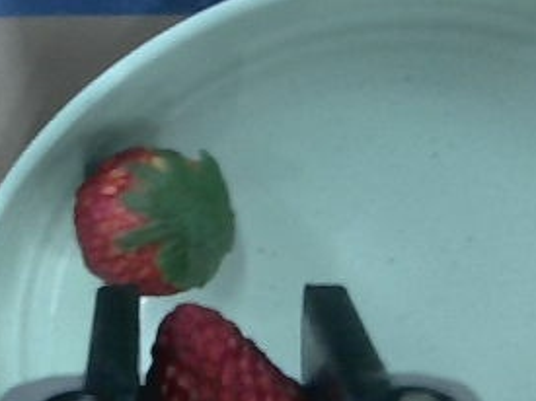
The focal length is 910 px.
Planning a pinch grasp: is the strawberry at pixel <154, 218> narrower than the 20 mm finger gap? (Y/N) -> N
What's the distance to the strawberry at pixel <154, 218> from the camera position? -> about 171 mm
